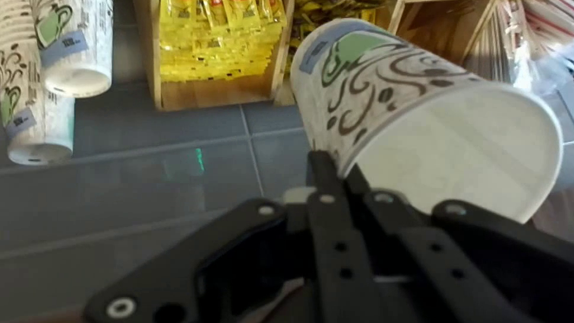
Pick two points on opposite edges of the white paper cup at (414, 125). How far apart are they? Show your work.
Real span ≈ 12.2 cm
Endpoints: (291, 72), (551, 186)
Span in the image = sqrt((551 - 291)^2 + (186 - 72)^2) = 284 px
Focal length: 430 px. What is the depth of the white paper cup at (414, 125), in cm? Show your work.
Distance from the camera = focal length * real span / span in the image = 430 * 12.2 / 284 = 18.5 cm
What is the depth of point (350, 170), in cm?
14.7
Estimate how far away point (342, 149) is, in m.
0.152
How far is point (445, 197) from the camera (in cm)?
18.9
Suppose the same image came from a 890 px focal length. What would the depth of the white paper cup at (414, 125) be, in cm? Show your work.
Distance from the camera = focal length * real span / span in the image = 890 * 12.2 / 284 = 38.2 cm
